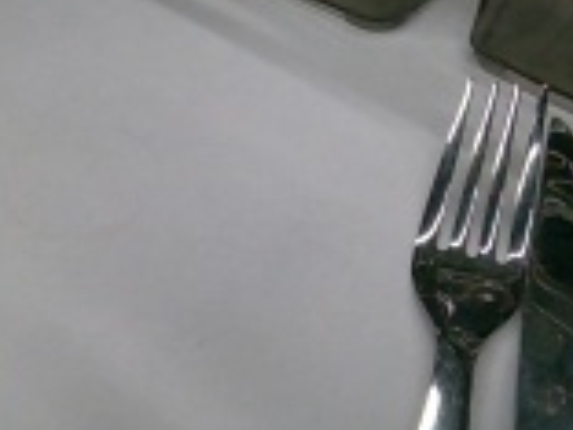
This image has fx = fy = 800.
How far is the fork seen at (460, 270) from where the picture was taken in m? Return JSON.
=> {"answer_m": 0.176}
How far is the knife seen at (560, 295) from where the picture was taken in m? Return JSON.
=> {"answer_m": 0.170}
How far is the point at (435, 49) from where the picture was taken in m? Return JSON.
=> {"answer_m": 0.234}
